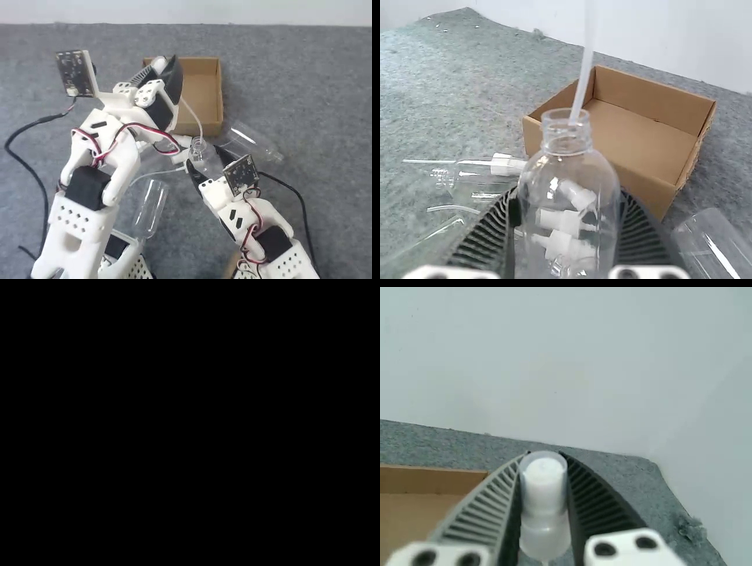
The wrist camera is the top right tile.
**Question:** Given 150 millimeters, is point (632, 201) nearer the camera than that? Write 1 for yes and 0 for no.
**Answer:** 1

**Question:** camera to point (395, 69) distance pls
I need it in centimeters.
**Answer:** 44.5

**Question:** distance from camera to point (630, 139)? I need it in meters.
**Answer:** 0.322

